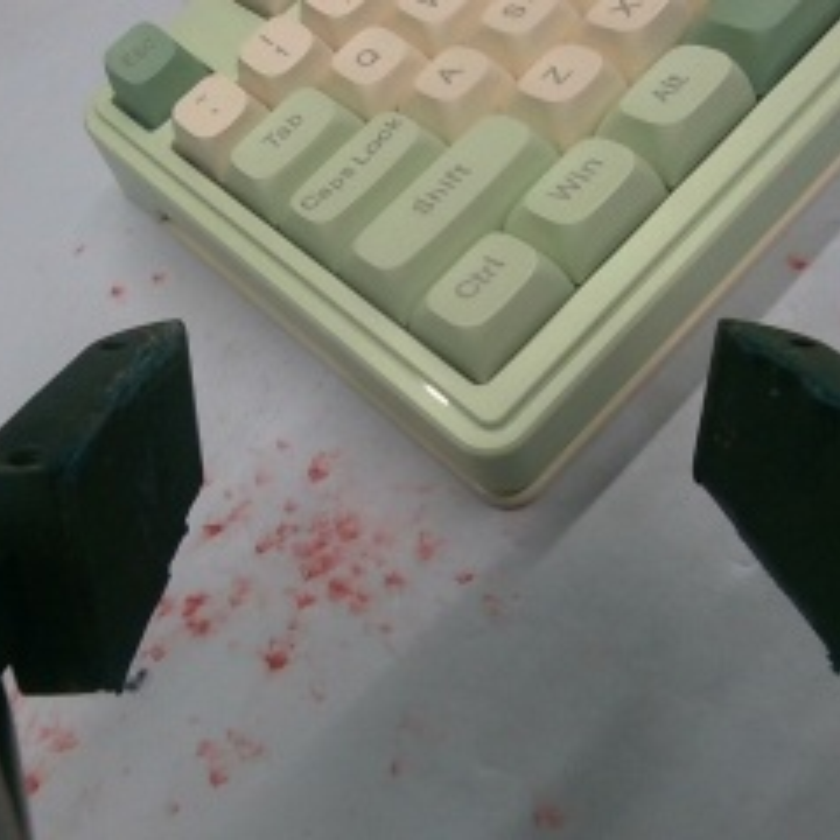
The Ctrl key at (505, 288) is approximately 2.2 centimetres in width.
The distance separating the keyboard at (488, 183) and the Ctrl key at (505, 288) is roughly 2.2 centimetres.
